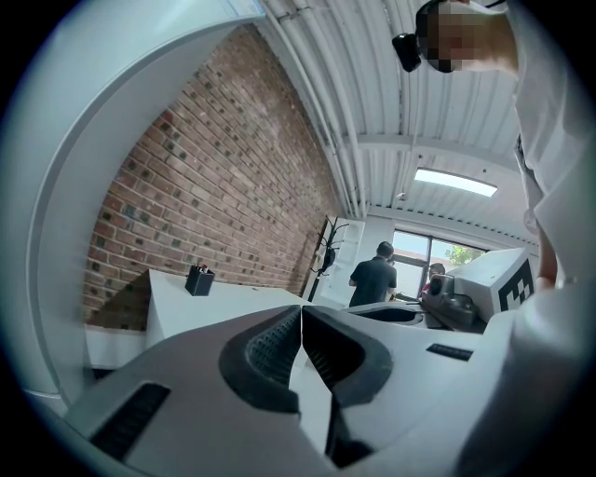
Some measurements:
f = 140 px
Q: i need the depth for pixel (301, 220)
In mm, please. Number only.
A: 1651
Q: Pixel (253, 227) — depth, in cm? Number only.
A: 106.0
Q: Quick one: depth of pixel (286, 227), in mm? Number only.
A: 1430
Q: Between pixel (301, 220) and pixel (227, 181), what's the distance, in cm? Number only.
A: 98.7
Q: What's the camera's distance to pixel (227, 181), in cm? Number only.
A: 78.5
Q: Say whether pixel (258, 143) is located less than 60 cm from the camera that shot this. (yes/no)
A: No
